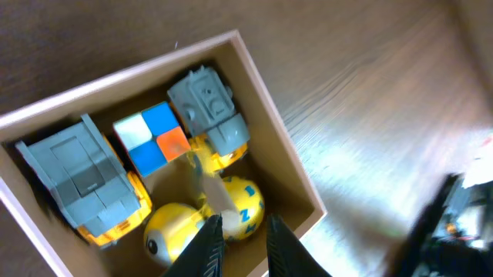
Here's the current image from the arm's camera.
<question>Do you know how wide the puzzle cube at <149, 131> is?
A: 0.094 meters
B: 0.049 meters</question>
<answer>B</answer>
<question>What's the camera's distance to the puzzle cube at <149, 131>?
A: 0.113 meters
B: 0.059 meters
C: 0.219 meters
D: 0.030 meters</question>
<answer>C</answer>
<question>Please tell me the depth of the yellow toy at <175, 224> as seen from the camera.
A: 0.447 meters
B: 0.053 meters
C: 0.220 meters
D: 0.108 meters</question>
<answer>C</answer>
